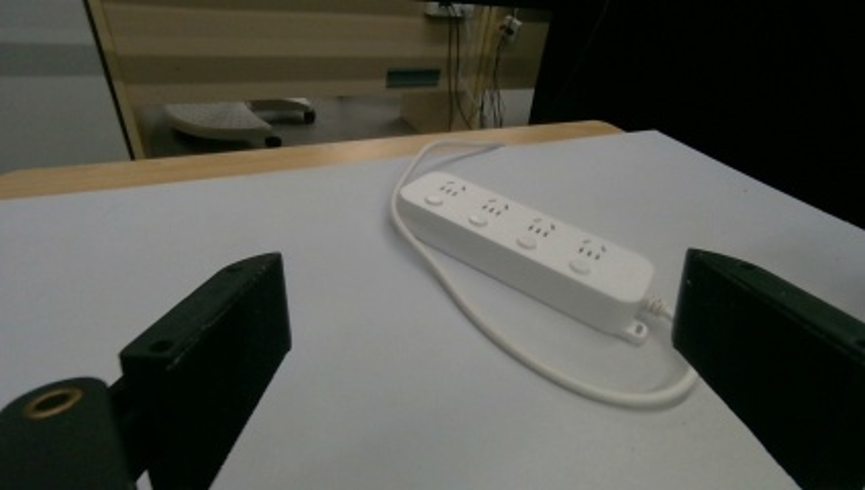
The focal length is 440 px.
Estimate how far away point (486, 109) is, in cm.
177.3
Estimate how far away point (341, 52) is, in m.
1.382
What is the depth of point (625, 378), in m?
0.277
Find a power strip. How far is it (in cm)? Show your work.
Position in the image: (566, 266)
Endpoints: (400, 192), (641, 302)
Size in pixels = √((641 - 400)² + (302 - 192)²) = 265 px
True size ≈ 19.6 cm
Distance = focal length · true size / size in pixels = 440 · 19.6 / 265 = 32.5 cm
